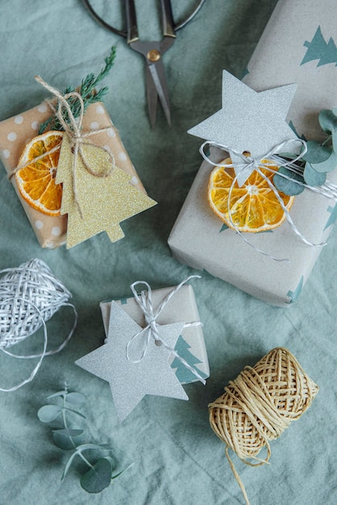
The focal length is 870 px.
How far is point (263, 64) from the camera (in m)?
0.665
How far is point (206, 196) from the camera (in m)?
0.666
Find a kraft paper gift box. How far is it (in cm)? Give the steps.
Pixel: (169, 316)
Endpoints: (131, 297), (209, 368)
Span in pixels = √((209 − 131)² + (368 − 297)²) = 105 px
True span ≈ 8.3 cm
Distance = focal length × true span / span in pixels = 870 × 8.3 / 105 = 68.8 cm
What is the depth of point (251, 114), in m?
0.654
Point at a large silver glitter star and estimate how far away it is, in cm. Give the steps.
Pixel: (131, 371)
Endpoints: (111, 302), (158, 395)
Span in pixels = √((158 − 111)² + (395 − 302)²) = 104 px
True span ≈ 8.1 cm
Distance = focal length × true span / span in pixels = 870 × 8.1 / 104 = 67.8 cm
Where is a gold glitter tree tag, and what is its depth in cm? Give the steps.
Pixel: (96, 194)
Endpoints: (64, 136), (121, 238)
Span in pixels = √((121 − 64)² + (238 − 136)²) = 117 px
True span ≈ 9.0 cm
Distance = focal length × true span / span in pixels = 870 × 9.0 / 117 = 66.9 cm
